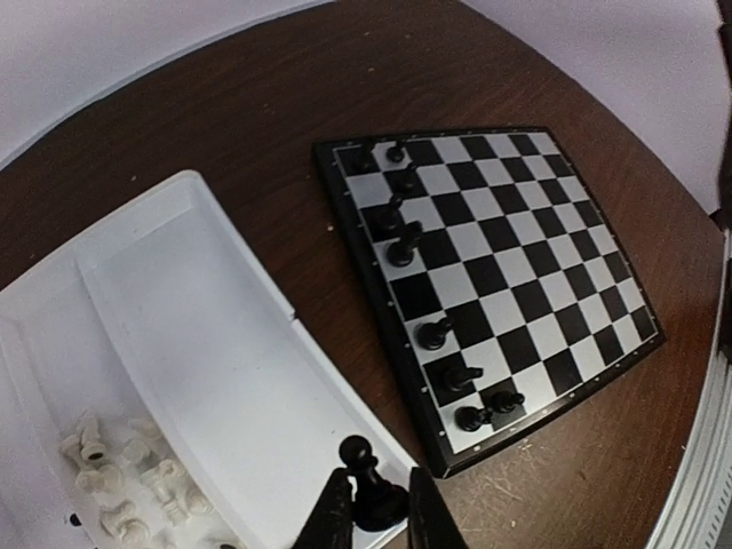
When you look at this picture and think about how far things are from the camera, which would you say is nearer, pixel (534, 349) or pixel (288, 442)? Pixel (288, 442)
What distance is pixel (683, 453) from the camera at? 28.9 centimeters
How far is pixel (208, 438) to pixel (167, 311)? 9.1 centimeters
What is the true 3D distance from pixel (410, 261) to pixel (534, 349)? 11.9 centimeters
Find the distance between pixel (208, 438) and the camera. 21.6 centimeters
